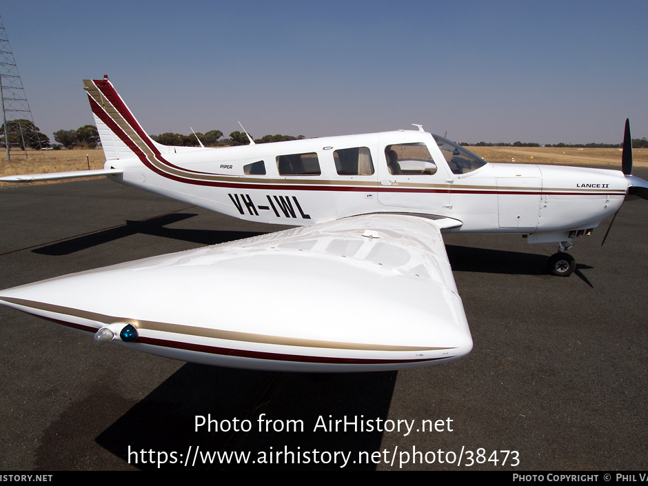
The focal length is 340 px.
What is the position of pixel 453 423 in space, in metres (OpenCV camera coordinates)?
(1.04, 1.45, 2.71)

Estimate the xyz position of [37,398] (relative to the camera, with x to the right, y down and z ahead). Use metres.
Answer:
(-2.53, 1.37, 2.97)

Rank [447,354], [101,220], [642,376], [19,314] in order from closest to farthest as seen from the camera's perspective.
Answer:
[447,354], [642,376], [19,314], [101,220]

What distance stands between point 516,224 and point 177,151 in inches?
271

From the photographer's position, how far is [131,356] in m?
3.59

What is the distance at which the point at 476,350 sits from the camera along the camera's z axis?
366cm

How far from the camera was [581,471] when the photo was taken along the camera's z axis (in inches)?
91.0

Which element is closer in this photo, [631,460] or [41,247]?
[631,460]

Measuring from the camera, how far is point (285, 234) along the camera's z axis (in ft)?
13.6

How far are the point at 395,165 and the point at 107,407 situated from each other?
4.76m

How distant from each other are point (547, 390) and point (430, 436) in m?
1.29

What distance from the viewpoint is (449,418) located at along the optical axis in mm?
2761

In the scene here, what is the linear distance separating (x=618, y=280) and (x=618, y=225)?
550 centimetres

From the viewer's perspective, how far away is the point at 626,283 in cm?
544

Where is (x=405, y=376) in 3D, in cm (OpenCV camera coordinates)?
(79, 129, 328)

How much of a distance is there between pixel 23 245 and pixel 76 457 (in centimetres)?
710

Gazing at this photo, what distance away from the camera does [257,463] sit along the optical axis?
7.85 feet

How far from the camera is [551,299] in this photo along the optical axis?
16.0 ft

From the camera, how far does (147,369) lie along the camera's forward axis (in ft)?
11.0

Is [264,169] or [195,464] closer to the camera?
[195,464]

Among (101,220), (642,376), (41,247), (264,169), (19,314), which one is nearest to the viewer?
(642,376)

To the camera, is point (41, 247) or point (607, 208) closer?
point (607, 208)

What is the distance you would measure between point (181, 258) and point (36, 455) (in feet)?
5.73
